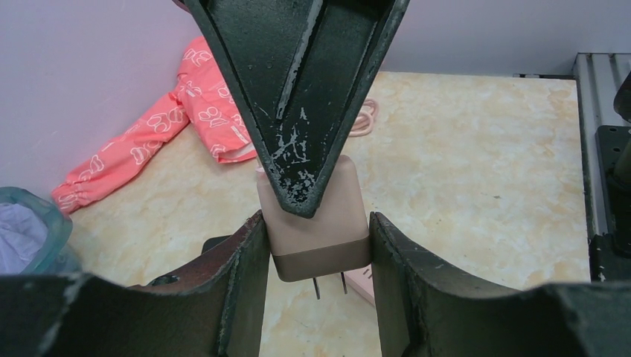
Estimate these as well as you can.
Which one is deeper in the image, the point at (489, 79) or the pink USB charger plug @ (321, 236)? Reply in plain English.
From the camera's viewpoint, the farther of the pink USB charger plug @ (321, 236) and the point at (489, 79) is the point at (489, 79).
What depth would a depth sensor at the camera report for the point at (259, 121)? Reply in plain English.
From where the picture was taken, the point at (259, 121) is about 106 millimeters away.
What depth does the camera see the point at (82, 169) at? Reply in plain English.
From the lens, the point at (82, 169) is about 544 millimeters away.
From the camera's point of view, which is nearer: the point at (216, 89) or the point at (262, 197)? Reply in plain English.
Between the point at (216, 89) and the point at (262, 197), the one more in the foreground is the point at (262, 197).
